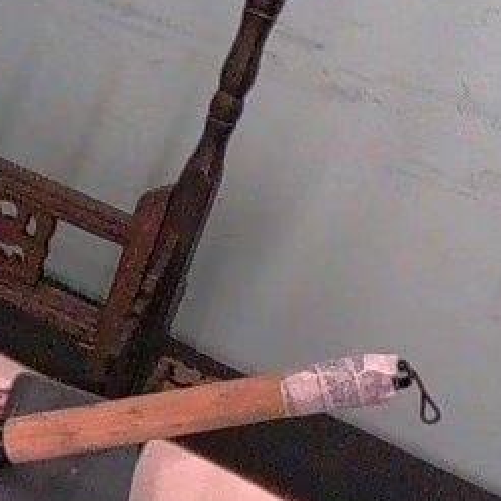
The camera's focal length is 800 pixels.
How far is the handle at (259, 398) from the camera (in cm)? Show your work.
Actual size: about 11.3 cm
Edges: (4, 445), (400, 373)
Size in pixels = sqrt((400 - 4)^2 + (445 - 373)^2) = 402 px
Distance from the camera = focal length * actual size / size in pixels = 800 * 11.3 / 402 = 22.5 cm
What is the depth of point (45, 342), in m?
0.405
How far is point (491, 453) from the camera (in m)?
0.440
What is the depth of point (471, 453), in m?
0.443
